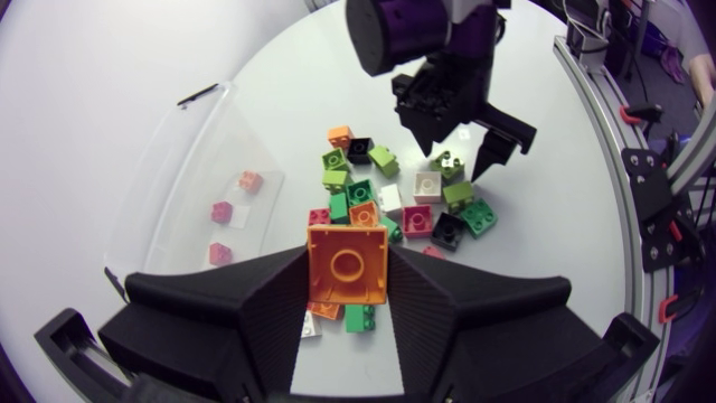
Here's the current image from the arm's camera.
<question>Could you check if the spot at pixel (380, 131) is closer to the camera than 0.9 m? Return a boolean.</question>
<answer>true</answer>
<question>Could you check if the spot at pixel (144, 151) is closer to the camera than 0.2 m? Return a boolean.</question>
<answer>false</answer>
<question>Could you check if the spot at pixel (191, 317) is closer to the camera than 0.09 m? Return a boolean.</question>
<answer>true</answer>
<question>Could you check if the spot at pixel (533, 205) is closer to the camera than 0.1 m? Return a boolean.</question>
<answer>false</answer>
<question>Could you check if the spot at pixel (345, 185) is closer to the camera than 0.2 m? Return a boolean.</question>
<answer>false</answer>
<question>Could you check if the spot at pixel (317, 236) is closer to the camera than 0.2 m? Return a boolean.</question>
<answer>true</answer>
